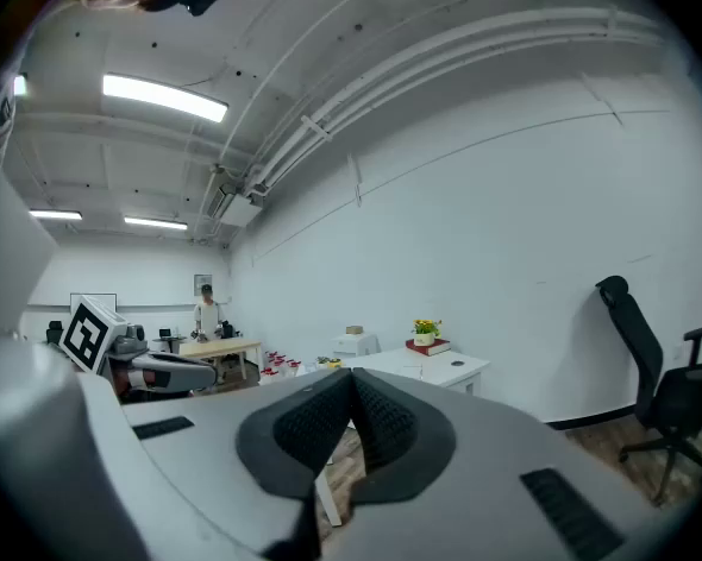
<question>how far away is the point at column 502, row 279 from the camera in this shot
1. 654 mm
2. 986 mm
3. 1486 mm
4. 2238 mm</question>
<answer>2</answer>
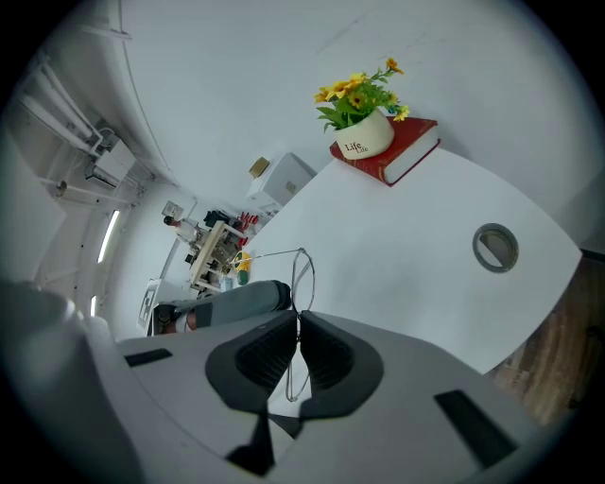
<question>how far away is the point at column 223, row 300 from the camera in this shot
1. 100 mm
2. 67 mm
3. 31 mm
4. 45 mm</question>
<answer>1</answer>
